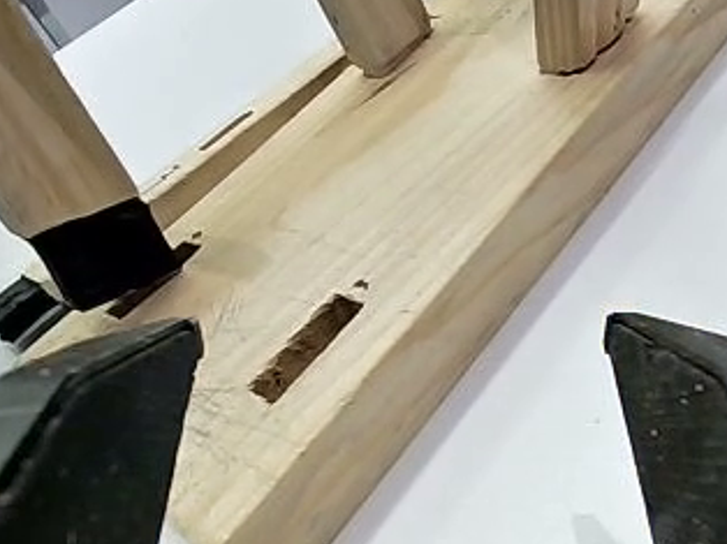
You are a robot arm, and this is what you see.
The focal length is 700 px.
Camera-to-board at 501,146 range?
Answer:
20.7 cm from the camera.
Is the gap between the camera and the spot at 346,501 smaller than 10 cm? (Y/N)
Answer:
N.
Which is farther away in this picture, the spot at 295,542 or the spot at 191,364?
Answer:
The spot at 295,542 is the farther one.
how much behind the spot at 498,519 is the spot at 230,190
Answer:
13.3 cm farther.
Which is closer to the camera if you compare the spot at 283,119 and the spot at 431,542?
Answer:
The spot at 431,542, by the look of it.
